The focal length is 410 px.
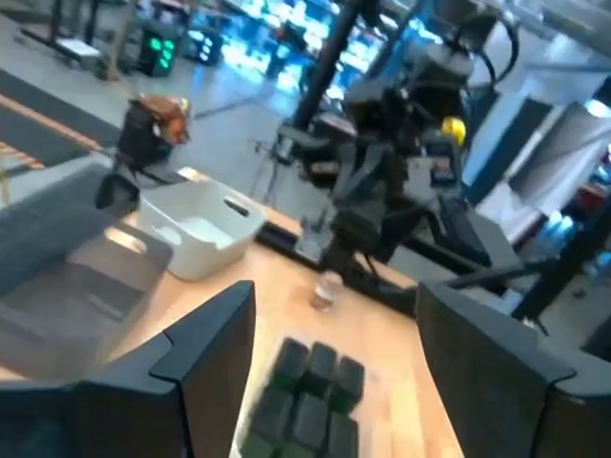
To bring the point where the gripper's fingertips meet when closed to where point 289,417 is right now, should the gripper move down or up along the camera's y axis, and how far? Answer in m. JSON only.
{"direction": "down", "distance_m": 0.152}

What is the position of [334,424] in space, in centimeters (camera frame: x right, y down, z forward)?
(2.7, 18.3, 38.4)

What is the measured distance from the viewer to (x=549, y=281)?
74.1 centimetres

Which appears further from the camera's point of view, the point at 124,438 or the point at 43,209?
the point at 43,209

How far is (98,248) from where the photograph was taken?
52.7 centimetres

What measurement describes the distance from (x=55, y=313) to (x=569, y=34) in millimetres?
5035

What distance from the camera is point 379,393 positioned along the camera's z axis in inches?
22.99

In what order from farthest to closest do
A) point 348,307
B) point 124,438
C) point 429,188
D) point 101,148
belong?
point 101,148 → point 348,307 → point 429,188 → point 124,438

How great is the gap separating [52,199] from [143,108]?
1.702m

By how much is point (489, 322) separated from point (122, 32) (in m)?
4.946

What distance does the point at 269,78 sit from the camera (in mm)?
4892

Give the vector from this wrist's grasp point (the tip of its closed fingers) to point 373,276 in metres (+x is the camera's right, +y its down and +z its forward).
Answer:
(0.130, 0.077, 0.733)

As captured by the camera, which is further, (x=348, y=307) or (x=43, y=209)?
(x=43, y=209)

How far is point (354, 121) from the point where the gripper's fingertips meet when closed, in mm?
376

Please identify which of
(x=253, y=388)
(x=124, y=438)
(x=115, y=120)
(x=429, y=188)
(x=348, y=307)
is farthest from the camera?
(x=115, y=120)

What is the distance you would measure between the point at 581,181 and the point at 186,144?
337.4 cm

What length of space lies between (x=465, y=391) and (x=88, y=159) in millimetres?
2811

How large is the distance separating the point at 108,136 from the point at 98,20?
2086mm

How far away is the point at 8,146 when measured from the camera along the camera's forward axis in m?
2.232

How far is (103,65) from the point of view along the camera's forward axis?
13.509ft

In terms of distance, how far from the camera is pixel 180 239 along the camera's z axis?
1.890 ft

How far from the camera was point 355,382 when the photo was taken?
1.462 feet

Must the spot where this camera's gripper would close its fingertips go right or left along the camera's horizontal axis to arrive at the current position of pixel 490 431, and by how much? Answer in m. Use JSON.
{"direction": "right", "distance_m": 0.025}

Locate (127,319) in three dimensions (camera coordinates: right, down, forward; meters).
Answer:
(-0.188, 0.096, 0.430)

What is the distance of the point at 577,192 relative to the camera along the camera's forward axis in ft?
12.358

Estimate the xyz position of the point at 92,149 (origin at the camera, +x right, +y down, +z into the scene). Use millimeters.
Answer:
(-1383, -515, 2631)
